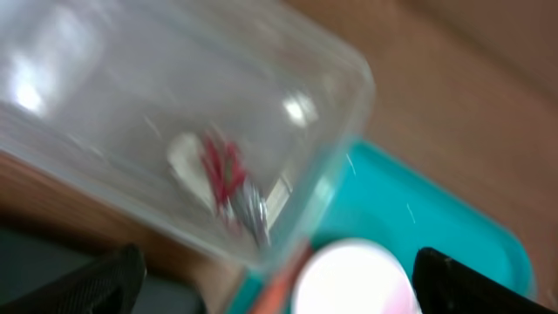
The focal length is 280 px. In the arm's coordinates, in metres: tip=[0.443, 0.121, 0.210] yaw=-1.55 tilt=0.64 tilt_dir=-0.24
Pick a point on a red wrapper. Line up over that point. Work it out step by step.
Red wrapper: at (221, 166)
Where the gripper would land: (241, 220)
Error right in the picture ≈ -0.022 m
Error up in the picture ≈ 0.056 m
Picture right, in the arm's axes = (cos(yaw), sin(yaw)) = (cos(-1.55), sin(-1.55)) = (0.021, -1.000)
Picture up, in the arm's axes = (-sin(yaw), cos(yaw)) = (1.000, 0.021)
Move = error right × picture right + error up × picture up = -0.022 × (0.021, -1.000) + 0.056 × (1.000, 0.021) = (0.056, 0.023) m
Target = tip + move = (0.443, 0.121) + (0.056, 0.023) = (0.499, 0.144) m
Distance to move = √(0.056² + 0.023²) = 0.061 m
Lined up already (within 0.02 m)? 0.061 ≥ 0.02, so no
